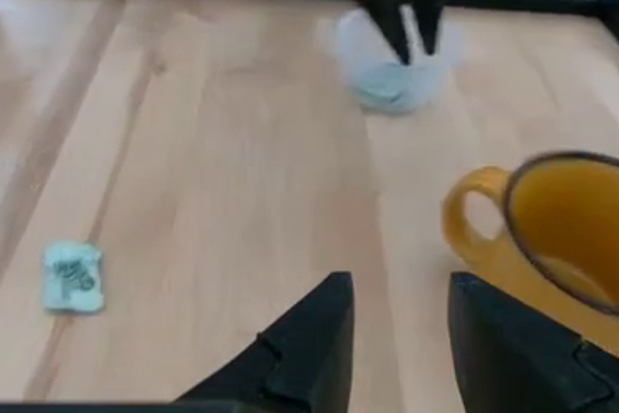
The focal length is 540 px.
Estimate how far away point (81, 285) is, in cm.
31.6
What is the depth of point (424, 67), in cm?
45.4
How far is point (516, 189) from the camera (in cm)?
28.0
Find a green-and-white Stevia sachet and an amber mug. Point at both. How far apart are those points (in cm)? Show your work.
Green-and-white Stevia sachet: pixel (72, 295), depth: about 31.2 cm
Amber mug: pixel (604, 254), depth: about 33.6 cm
Offset in the image plane: about 32.1 cm
Depth offset = 33.6 - 31.2 = 2.4 cm
Straight-line distance = sqrt(offset in the image plane^2 + depth offset^2) = sqrt(32.1^2 + 2.4^2) = 32.2 cm
